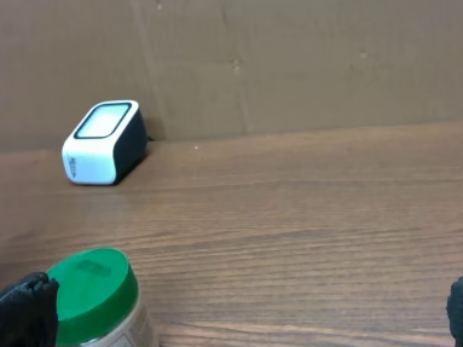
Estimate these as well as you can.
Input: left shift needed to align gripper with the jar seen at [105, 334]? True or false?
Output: true
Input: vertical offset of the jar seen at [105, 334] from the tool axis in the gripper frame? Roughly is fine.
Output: 14 centimetres down
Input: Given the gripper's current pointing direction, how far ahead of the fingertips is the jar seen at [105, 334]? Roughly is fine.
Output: 10 centimetres
